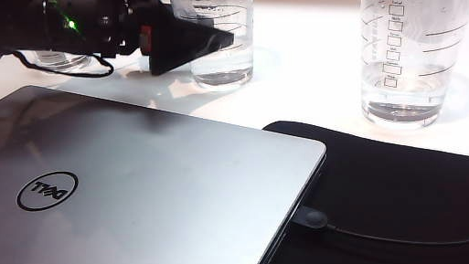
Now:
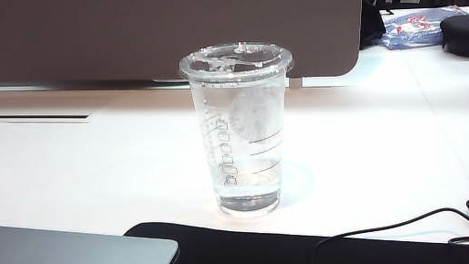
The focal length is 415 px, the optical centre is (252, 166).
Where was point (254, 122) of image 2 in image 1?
[439, 8]
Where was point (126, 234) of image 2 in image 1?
[265, 129]
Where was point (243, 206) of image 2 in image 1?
[394, 116]
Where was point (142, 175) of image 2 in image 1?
[275, 72]
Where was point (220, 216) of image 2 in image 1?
[366, 124]
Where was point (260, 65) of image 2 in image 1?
out of view
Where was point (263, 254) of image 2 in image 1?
[423, 171]
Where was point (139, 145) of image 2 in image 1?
[271, 41]
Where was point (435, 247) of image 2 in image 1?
out of view
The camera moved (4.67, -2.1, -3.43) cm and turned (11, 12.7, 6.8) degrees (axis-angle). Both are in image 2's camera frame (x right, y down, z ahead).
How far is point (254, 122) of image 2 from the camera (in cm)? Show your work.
Same point in image 1: (439, 8)
Lens distortion: small
Corrected for the turn = (439, 8) rotated by (-11, -12.7, -6.8) degrees = (317, 88)
Shift in x = 317 - 254 = 63 px
Pixels from centre = 317 - 252 = 65 px
Depth = (focal length * move right - pixels from centre * move ahead) / shift = (415 * 4.67 - 65 * (-3.43)) / 63 = (1938.05 - (-222.95)) / 63 = 2161 / 63 = 34.3 cm
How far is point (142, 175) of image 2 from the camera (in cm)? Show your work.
Same point in image 1: (275, 72)
Lens distortion: small
Corrected for the turn = (275, 72) rotated by (-11, -12.7, -6.8) degrees = (176, 156)
Shift in x = 176 - 142 = 34 px
Pixels from centre = 176 - 252 = -76 px
Depth = (focal length * move right - pixels from centre * move ahead) / shift = (415 * 4.67 - (-76) * (-3.43)) / 34 = (1938.05 - 260.68) / 34 = 1677.37 / 34 = 49.3 cm
